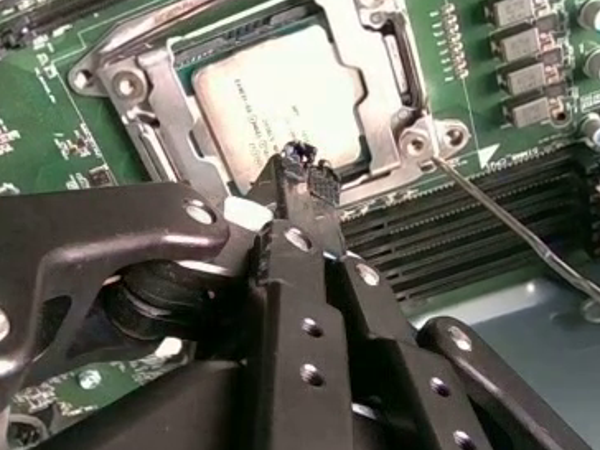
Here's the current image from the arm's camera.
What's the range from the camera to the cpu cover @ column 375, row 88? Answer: The z-distance from the camera to the cpu cover @ column 375, row 88 is 183 mm.
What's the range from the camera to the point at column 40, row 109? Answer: The z-distance from the camera to the point at column 40, row 109 is 183 mm.
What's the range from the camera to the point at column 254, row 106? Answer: The z-distance from the camera to the point at column 254, row 106 is 181 mm.
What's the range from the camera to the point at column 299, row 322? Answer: The z-distance from the camera to the point at column 299, row 322 is 94 mm.
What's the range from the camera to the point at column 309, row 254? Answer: The z-distance from the camera to the point at column 309, row 254 is 122 mm.
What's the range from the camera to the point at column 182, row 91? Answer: The z-distance from the camera to the point at column 182, row 91 is 178 mm.
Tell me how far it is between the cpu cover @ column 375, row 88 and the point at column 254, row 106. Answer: The distance of the cpu cover @ column 375, row 88 from the point at column 254, row 106 is about 34 mm.
